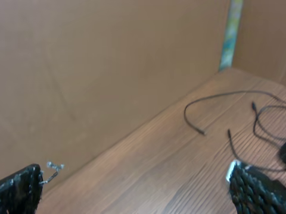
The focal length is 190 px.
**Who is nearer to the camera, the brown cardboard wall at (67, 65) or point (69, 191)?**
The brown cardboard wall at (67, 65) is the nearer one.

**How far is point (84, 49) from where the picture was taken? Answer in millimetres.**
Roughly 458 millimetres.

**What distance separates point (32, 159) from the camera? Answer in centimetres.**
The depth is 49.9 centimetres.

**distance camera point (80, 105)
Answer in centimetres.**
Roughly 52.2 centimetres from the viewpoint.

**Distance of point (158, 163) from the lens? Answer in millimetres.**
I'd estimate 597 millimetres.

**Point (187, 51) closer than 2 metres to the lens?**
yes

